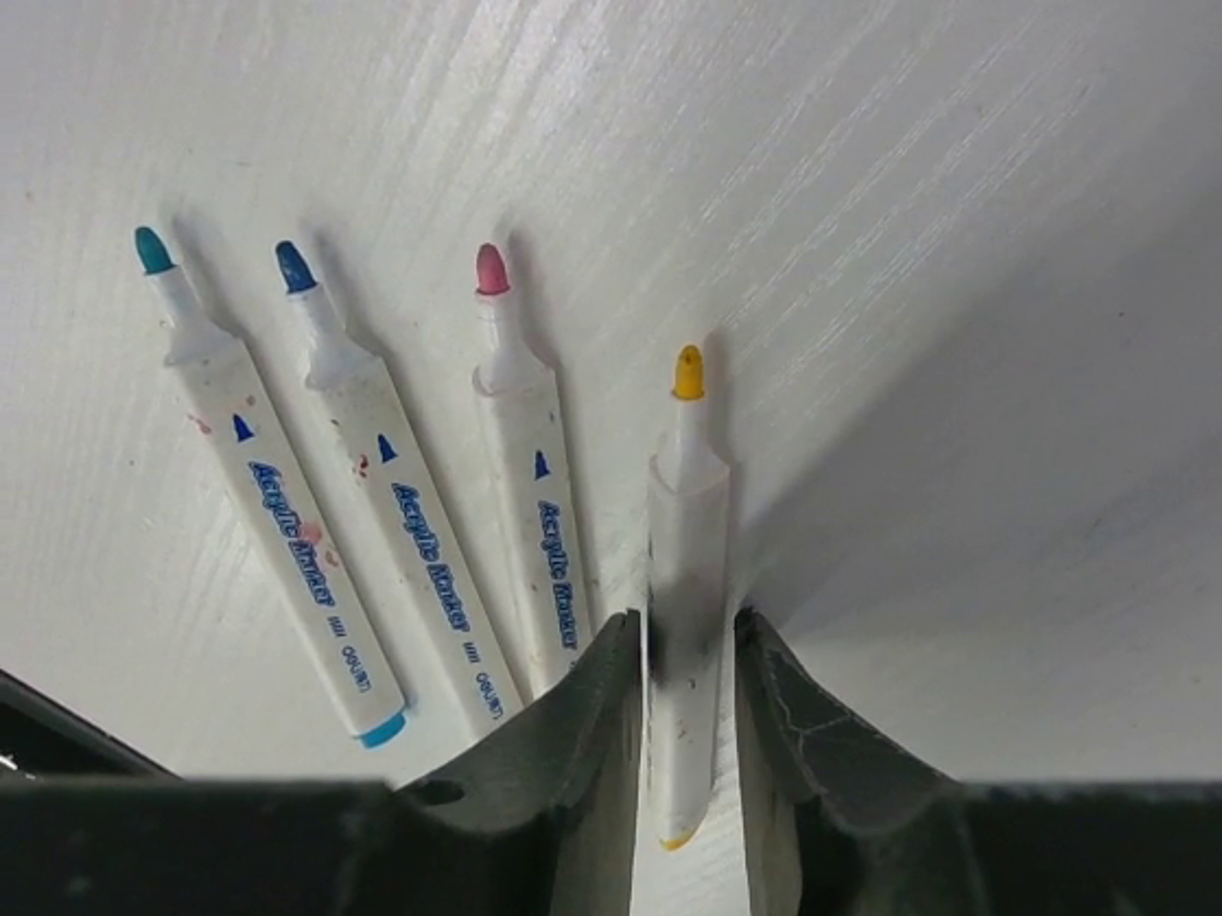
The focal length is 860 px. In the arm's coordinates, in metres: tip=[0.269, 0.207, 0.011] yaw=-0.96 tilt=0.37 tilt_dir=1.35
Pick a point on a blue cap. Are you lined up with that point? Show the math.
Blue cap: at (377, 737)
Where the gripper would land: (689, 623)
Offset right in the image ≈ -0.070 m
Offset up in the image ≈ -0.045 m
Image right, in the arm's axes = (cos(yaw), sin(yaw)) = (cos(-0.96), sin(-0.96)) = (0.574, -0.819)
Image up, in the arm's axes = (-sin(yaw), cos(yaw)) = (0.819, 0.574)
Move = offset right × image right + offset up × image up = -0.070 × (0.574, -0.819) + (-0.045) × (0.819, 0.574) = (-0.077, 0.032) m
New position = tip + move = (0.269, 0.207) + (-0.077, 0.032) = (0.192, 0.239) m
Distance to move = √((-0.077)² + 0.032²) = 0.083 m
Lined up (within 0.02 m)? 0.083 ≥ 0.02, so no
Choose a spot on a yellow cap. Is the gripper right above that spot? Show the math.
Yellow cap: at (691, 361)
Where the gripper would land: (689, 623)
Offset right in the image ≈ 0.001 m
Offset up in the image ≈ 0.050 m
Image right, in the arm's axes = (cos(yaw), sin(yaw)) = (cos(-0.96), sin(-0.96)) = (0.574, -0.819)
Image up, in the arm's axes = (-sin(yaw), cos(yaw)) = (0.819, 0.574)
Move = offset right × image right + offset up × image up = 0.001 × (0.574, -0.819) + 0.050 × (0.819, 0.574) = (0.042, 0.028) m
New position = tip + move = (0.269, 0.207) + (0.042, 0.028) = (0.311, 0.235) m
Distance to move = √(0.042² + 0.028²) = 0.050 m
Lined up (within 0.02 m)? 0.050 ≥ 0.02, so no
